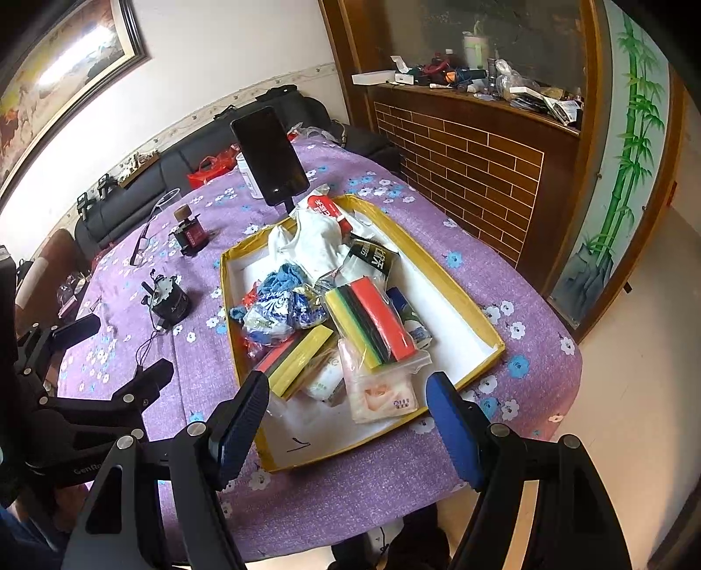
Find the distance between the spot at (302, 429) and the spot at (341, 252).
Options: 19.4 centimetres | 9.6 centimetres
19.4 centimetres
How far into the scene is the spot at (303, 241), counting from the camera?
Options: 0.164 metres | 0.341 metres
0.341 metres
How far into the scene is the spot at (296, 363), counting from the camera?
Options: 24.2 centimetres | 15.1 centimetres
24.2 centimetres
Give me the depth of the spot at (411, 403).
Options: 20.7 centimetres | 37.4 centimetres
20.7 centimetres
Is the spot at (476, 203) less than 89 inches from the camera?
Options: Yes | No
Yes
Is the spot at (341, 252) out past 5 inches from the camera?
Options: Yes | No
Yes
